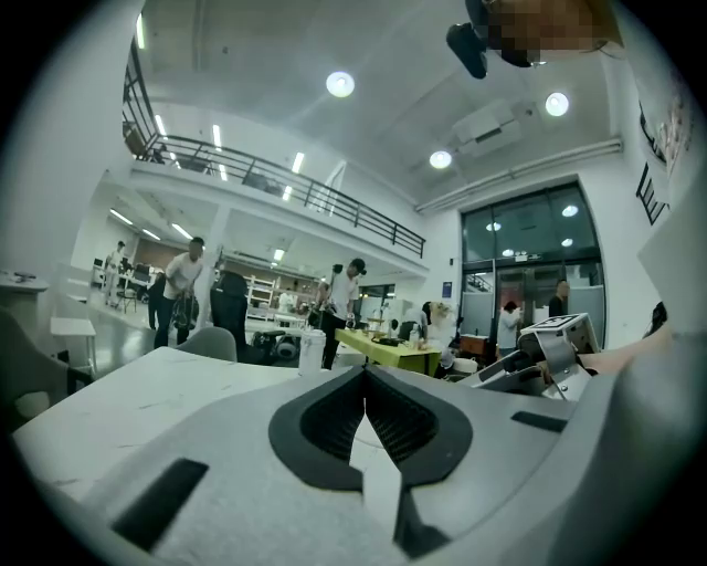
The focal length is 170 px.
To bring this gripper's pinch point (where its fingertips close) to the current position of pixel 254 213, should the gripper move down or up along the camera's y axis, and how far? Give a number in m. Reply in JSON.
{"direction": "up", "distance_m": 1.334}

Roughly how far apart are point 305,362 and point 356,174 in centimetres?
510.6

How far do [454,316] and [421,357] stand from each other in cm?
295.3

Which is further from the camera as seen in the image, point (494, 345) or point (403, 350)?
point (494, 345)

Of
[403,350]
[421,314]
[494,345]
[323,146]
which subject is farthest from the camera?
[323,146]

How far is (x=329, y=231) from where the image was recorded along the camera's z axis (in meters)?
3.50

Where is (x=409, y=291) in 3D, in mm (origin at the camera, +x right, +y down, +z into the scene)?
(1762, 289, 5623)

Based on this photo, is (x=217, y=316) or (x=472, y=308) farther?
(x=472, y=308)

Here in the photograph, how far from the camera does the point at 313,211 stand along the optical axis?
3217 mm

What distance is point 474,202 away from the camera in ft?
13.60

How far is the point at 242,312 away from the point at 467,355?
4.52m

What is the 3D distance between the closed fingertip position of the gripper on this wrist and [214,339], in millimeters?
1086

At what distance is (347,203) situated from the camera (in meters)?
3.94

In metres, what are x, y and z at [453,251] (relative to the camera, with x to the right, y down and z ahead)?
(2.853, -0.945, 4.575)

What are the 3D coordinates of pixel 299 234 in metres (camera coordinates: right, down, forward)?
(-1.255, -1.036, 3.408)

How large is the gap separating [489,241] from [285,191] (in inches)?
214.12

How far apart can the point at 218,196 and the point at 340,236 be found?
8.484 feet

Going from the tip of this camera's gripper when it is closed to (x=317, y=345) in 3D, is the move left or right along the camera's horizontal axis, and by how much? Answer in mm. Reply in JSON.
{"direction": "left", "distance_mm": 152}

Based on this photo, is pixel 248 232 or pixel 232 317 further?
pixel 248 232

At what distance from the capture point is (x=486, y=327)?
3567mm

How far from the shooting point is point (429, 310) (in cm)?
443.1

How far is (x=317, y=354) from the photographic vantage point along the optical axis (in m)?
0.57

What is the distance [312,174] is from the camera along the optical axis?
17.064 feet

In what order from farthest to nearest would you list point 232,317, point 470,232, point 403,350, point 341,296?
1. point 470,232
2. point 341,296
3. point 403,350
4. point 232,317

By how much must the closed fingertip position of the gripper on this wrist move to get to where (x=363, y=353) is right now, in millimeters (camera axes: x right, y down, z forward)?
(48, 634, 1449)

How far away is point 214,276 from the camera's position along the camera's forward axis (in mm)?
2386

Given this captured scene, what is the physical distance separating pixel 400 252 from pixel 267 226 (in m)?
3.38
